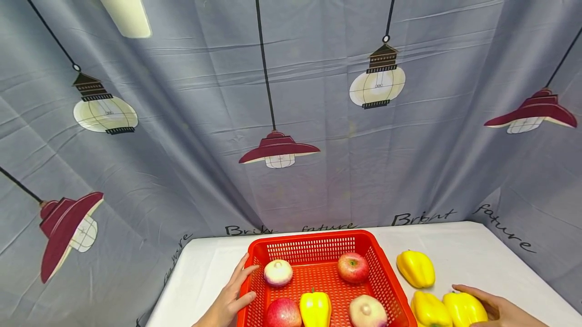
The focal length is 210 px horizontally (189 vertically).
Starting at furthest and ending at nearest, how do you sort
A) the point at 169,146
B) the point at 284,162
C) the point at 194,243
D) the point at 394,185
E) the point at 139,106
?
the point at 194,243, the point at 394,185, the point at 284,162, the point at 169,146, the point at 139,106

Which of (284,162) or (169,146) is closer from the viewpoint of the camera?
(169,146)

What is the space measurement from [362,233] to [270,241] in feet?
0.848

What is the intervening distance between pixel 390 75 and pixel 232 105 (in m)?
0.345

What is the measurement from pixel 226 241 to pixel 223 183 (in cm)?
27.8

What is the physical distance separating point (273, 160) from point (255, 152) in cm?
5.3

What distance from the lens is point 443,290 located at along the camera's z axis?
1.789 feet

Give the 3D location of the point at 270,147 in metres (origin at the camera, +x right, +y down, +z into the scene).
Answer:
(-0.040, -0.044, 0.531)

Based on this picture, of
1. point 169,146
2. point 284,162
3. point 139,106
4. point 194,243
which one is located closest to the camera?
point 139,106

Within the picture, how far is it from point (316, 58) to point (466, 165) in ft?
1.696

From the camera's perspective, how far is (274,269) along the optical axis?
0.563 m

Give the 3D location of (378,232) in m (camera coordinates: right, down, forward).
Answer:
(0.308, 0.255, 0.713)

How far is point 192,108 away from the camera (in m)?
0.455

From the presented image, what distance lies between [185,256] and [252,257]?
281 millimetres

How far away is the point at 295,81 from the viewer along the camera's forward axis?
0.446m

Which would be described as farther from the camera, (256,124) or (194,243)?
(194,243)

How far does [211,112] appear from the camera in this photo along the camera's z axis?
46.3cm

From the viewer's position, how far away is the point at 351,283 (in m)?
0.562

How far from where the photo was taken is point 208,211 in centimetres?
66.3

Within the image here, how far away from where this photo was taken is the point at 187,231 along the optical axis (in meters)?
0.727

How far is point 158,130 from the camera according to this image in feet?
1.517

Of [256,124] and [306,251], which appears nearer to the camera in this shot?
[256,124]

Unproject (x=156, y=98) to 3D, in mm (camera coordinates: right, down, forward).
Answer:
(-277, -155, 455)
